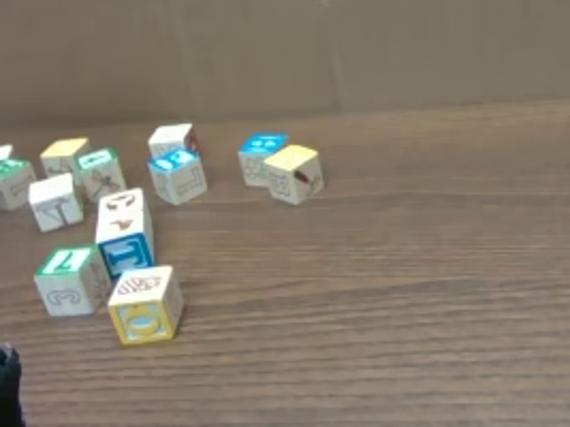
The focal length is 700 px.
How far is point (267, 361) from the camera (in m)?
0.36
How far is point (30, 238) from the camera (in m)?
0.51
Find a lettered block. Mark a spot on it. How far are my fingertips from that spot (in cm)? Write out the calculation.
Where the fingertips would meet: at (389, 388), depth: about 9.5 cm
Lettered block: at (124, 235), depth: about 44.2 cm
Forward = object depth - fingertip depth = 44.2 - 9.5 = 34.7 cm
Right of the fingertips: about -17.0 cm
Down from the fingertips: about 3.0 cm
Straight-line distance = sqrt(forward^2 + right^2 + down^2) = sqrt(34.7^2 + (-17.0)^2 + 3.0^2) = 38.8 cm
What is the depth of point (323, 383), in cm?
34.7
